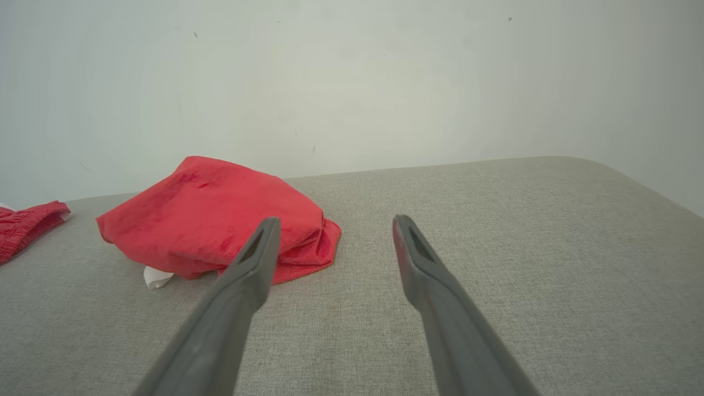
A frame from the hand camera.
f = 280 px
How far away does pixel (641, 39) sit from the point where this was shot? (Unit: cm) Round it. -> approx. 49 centimetres
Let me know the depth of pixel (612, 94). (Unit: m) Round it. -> approx. 0.54 metres
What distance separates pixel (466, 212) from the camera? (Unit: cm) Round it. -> approx. 31 centimetres
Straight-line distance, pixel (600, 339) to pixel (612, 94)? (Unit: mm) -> approx. 578 millimetres
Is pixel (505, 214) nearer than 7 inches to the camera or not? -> no
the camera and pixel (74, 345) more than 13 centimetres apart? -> yes
